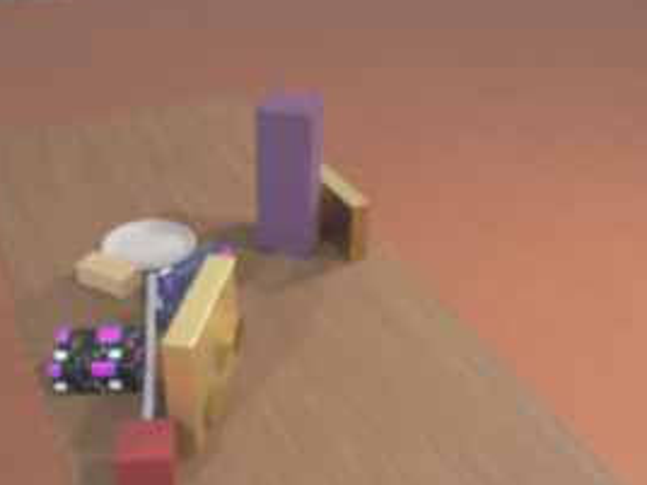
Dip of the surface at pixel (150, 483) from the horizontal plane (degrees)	90
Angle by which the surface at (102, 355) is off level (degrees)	2
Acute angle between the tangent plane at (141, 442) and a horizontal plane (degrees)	0
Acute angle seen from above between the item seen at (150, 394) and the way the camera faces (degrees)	9
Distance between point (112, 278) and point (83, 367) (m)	0.20
